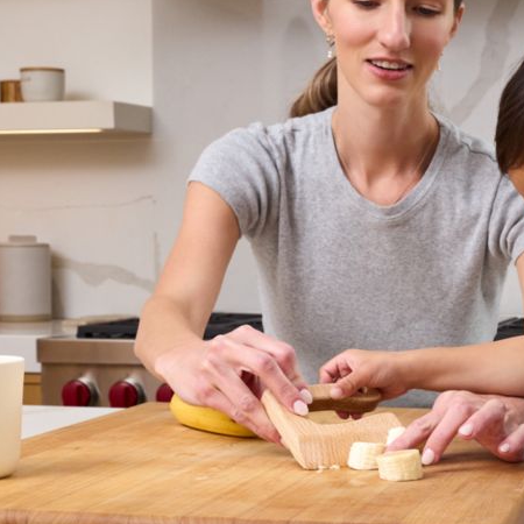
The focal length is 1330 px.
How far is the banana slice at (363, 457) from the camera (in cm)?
121.7
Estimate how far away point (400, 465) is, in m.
1.153
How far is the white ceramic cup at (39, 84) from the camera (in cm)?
330.3
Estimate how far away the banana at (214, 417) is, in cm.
144.3
